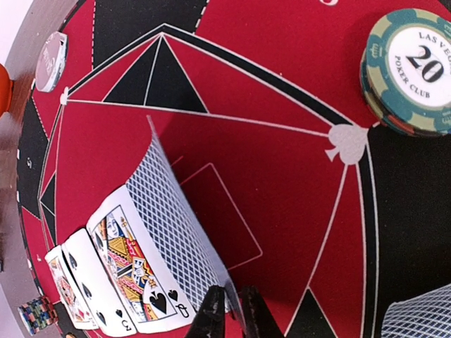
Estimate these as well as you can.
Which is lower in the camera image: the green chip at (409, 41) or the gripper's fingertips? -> the gripper's fingertips
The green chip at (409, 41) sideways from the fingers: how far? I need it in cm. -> 5.2 cm right
